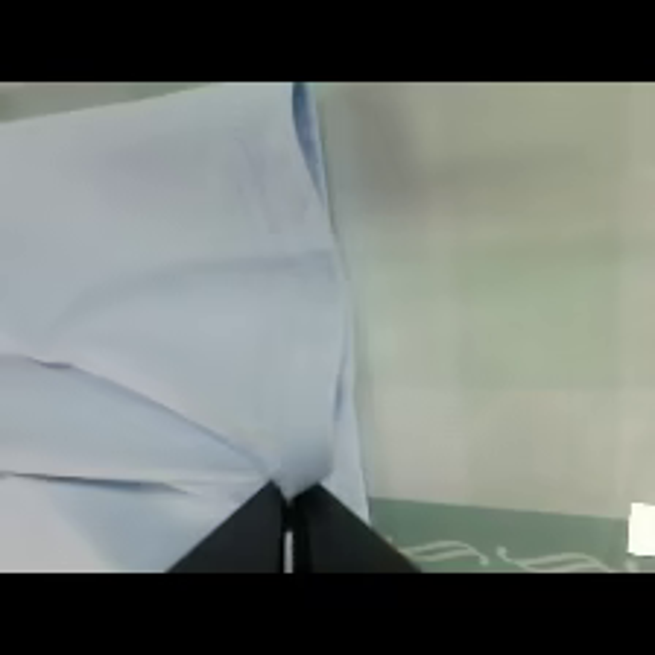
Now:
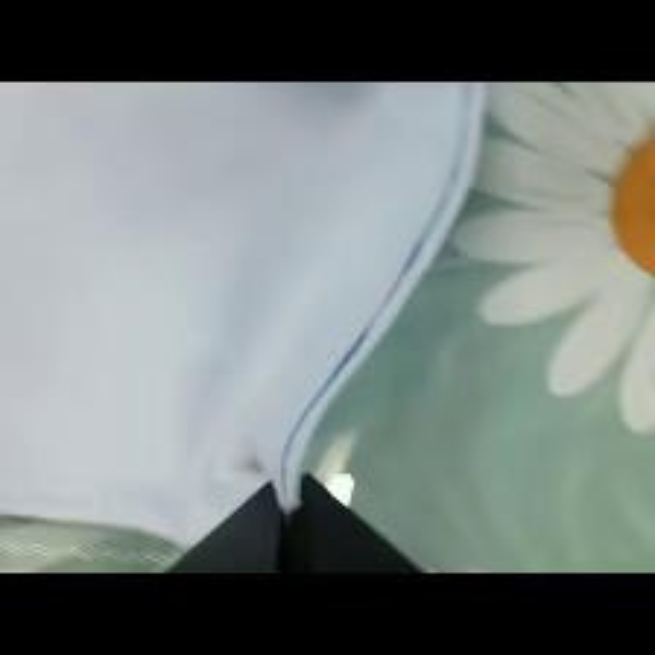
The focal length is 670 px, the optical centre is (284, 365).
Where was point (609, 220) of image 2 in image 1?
out of view
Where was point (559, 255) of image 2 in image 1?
out of view
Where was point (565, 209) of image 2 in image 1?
out of view
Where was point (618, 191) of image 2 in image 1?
out of view
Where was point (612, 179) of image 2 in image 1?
out of view
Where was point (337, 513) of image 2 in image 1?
on the gripper
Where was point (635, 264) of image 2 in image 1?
out of view
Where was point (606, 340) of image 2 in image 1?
out of view
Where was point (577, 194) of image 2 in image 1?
out of view
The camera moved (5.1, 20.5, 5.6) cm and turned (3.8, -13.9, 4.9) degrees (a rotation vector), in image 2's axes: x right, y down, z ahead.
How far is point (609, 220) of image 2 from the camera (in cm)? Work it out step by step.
Match in image 1: out of view, so can't triangulate
Depth by eye ≈ 17.1 cm
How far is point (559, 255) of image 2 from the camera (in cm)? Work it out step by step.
Match in image 1: out of view, so can't triangulate
Depth by eye ≈ 18.1 cm
